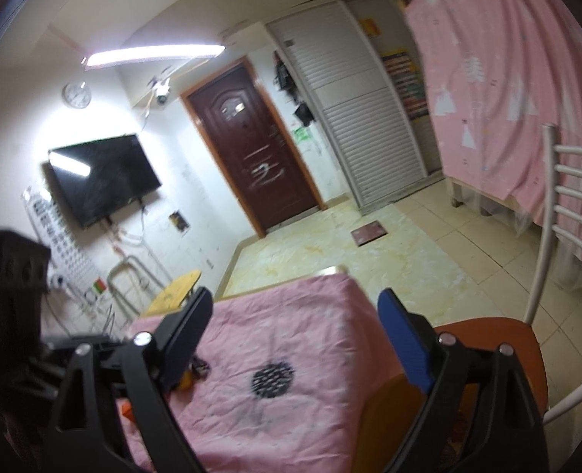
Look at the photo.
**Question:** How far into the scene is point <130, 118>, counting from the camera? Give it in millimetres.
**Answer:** Its depth is about 1620 mm.

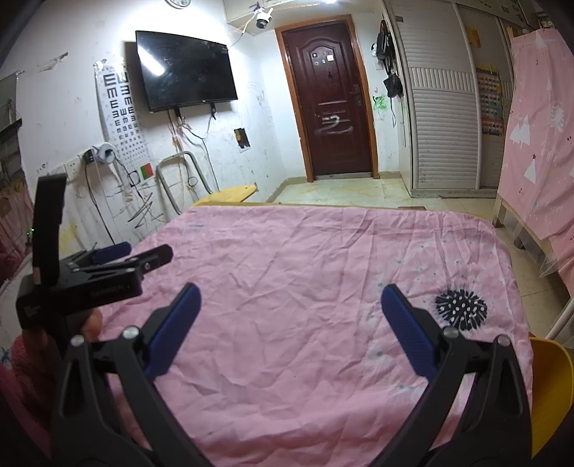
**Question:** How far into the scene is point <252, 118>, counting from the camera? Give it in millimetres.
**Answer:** Its depth is about 2044 mm.

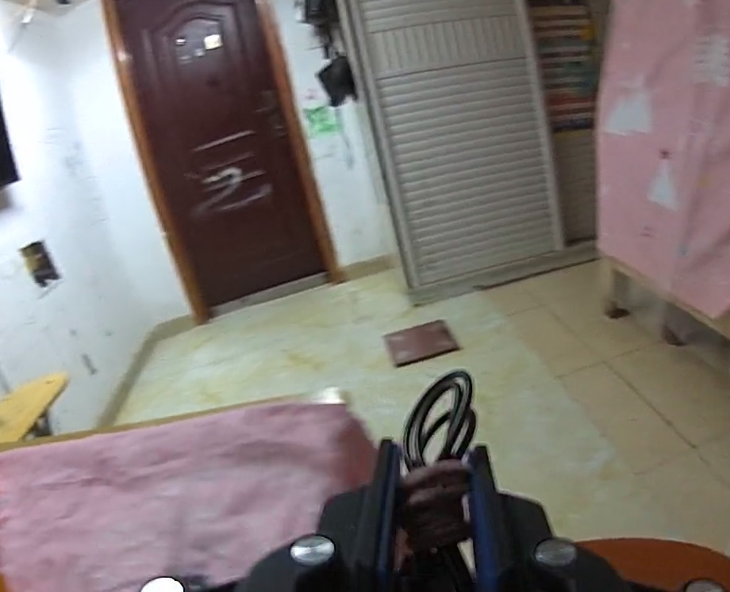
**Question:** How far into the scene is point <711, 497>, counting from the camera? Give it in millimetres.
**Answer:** Its depth is about 861 mm.

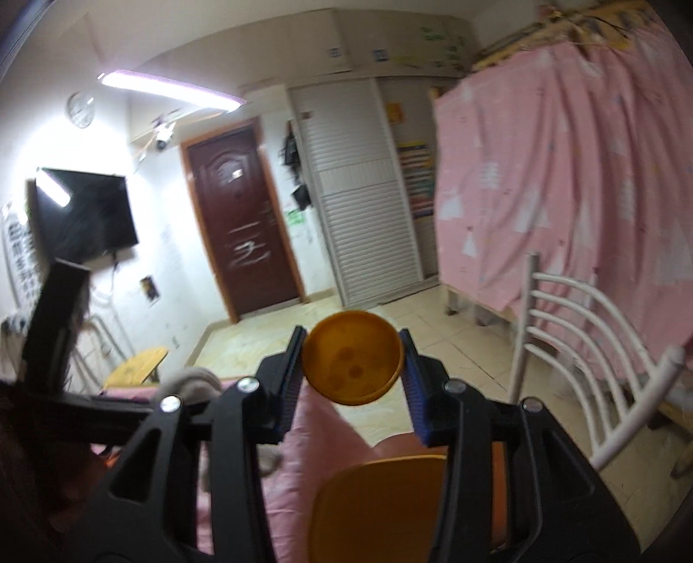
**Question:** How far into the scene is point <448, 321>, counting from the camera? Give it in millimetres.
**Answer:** Its depth is about 1815 mm.

